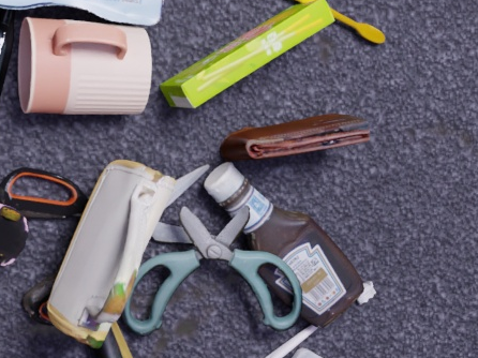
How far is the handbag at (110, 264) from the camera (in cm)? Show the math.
Opposite edges: (145, 165), (68, 336)
Real size ≈ 16.2 cm
Size in pixels = √((145 - 68)² + (336 - 165)²) = 188 px
Focal length ≈ 980 px
Distance = focal length × real size / size in pixels = 980 × 16.2 / 188 = 84.4 cm
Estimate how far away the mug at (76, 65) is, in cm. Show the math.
Opposite edges: (16, 65), (152, 65)
Real size ≈ 11.9 cm
Size in pixels = 152 - 16 = 136 px
Distance = focal length × real size / size in pixels = 980 × 11.9 / 136 = 85.8 cm
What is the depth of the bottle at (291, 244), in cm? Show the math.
Opposite edges: (223, 162), (339, 316)
Real size ≈ 19.2 cm
Size in pixels = √((339 - 223)² + (316 - 162)²) = 193 px
Distance = focal length × real size / size in pixels = 980 × 19.2 / 193 = 97.5 cm
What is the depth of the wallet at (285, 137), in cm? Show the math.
Opposite edges: (219, 149), (368, 124)
Real size ≈ 14.4 cm
Size in pixels = √((368 - 219)² + (149 - 124)²) = 151 px
Distance = focal length × real size / size in pixels = 980 × 14.4 / 151 = 93.5 cm
